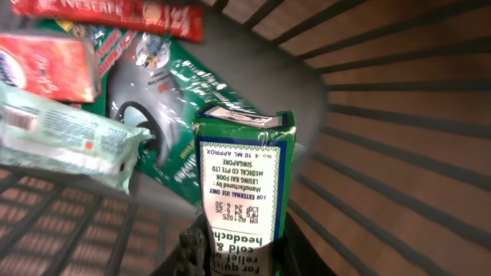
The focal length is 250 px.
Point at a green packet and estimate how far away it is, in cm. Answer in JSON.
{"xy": [244, 140], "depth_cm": 6.7}
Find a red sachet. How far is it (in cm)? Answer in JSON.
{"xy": [159, 18], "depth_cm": 23.6}
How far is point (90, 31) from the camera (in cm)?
22.1
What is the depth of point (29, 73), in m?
0.20
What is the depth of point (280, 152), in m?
0.07
